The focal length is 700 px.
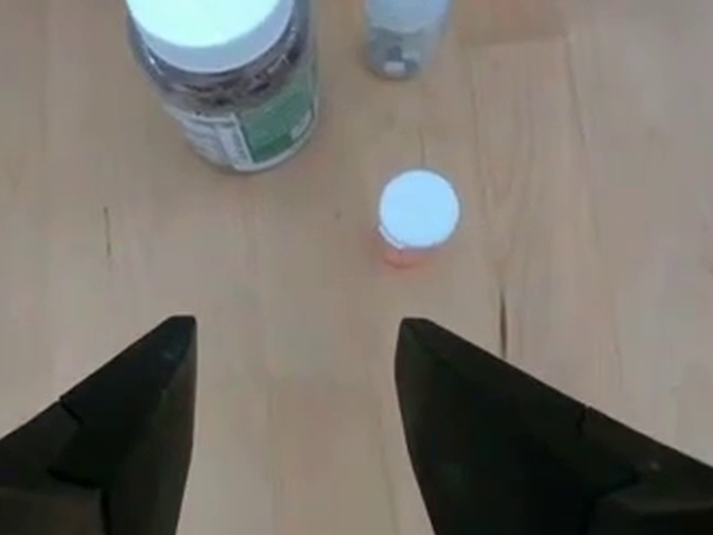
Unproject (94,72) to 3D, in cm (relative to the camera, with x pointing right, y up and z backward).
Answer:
(-12.1, 9.1, -30.7)

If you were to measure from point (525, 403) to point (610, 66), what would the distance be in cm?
27.6

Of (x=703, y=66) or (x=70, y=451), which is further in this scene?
(x=703, y=66)

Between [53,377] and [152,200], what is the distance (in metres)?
0.089

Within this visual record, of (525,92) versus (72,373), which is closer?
(72,373)

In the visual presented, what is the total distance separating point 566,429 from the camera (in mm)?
75

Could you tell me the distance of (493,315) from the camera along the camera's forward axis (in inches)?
11.93

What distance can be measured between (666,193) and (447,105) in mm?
96

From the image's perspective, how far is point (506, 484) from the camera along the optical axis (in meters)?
0.076

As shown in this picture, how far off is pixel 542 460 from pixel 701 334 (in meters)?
0.265

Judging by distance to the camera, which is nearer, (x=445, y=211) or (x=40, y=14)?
(x=445, y=211)

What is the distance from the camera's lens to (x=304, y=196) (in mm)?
305

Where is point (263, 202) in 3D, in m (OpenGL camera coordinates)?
(-0.042, 0.028, -0.304)

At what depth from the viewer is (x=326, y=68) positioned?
314 millimetres

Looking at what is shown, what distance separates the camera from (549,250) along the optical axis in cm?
30.8

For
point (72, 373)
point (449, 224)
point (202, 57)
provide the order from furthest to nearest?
point (72, 373)
point (449, 224)
point (202, 57)

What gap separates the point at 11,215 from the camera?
29.6 centimetres

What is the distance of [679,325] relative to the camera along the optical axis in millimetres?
307

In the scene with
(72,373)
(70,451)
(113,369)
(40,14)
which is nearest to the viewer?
(70,451)

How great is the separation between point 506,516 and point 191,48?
6.34 inches

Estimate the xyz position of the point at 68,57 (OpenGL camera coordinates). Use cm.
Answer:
(-13.5, 9.8, -30.7)

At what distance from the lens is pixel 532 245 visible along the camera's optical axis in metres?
0.308
